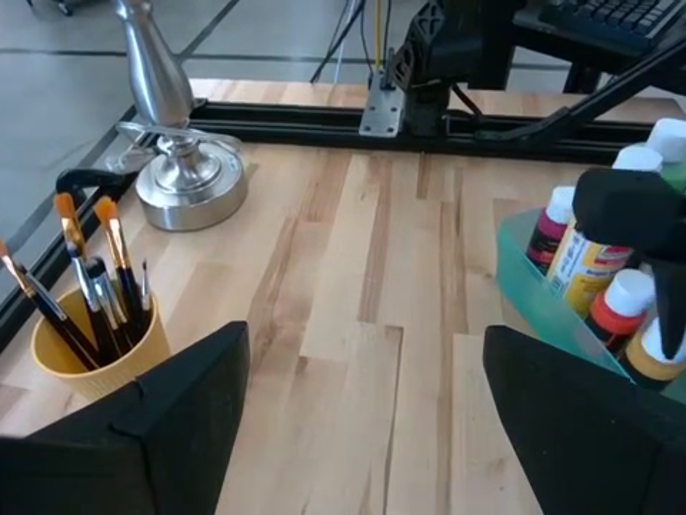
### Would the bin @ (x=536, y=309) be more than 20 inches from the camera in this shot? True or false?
false

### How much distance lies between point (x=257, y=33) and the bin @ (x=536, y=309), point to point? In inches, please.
Point (x=257, y=33) and the bin @ (x=536, y=309) sit about 126.1 inches from each other.

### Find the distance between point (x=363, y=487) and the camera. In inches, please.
As far as I can tell, point (x=363, y=487) is 12.9 inches from the camera.

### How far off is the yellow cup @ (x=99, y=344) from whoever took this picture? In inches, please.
The yellow cup @ (x=99, y=344) has a depth from the camera of 13.0 inches.

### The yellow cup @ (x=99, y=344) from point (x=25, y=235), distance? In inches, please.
The distance of the yellow cup @ (x=99, y=344) from point (x=25, y=235) is about 72.4 inches.

